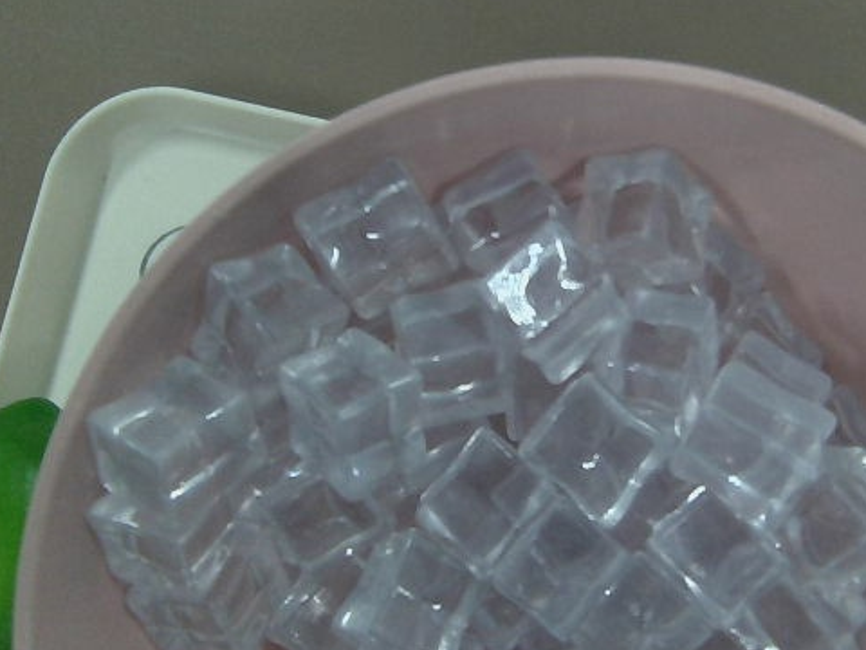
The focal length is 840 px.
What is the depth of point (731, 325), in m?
0.193
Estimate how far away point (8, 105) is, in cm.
26.4
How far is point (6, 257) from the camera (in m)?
0.260
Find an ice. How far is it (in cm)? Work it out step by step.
Pixel: (370, 232)
Endpoints: (324, 270), (430, 211)
Size in the image = √((430 − 324)² + (270 − 211)²) = 121 px
Real size ≈ 2.4 cm
Distance = focal length × real size / size in the image = 840 × 2.4 / 121 = 16.7 cm
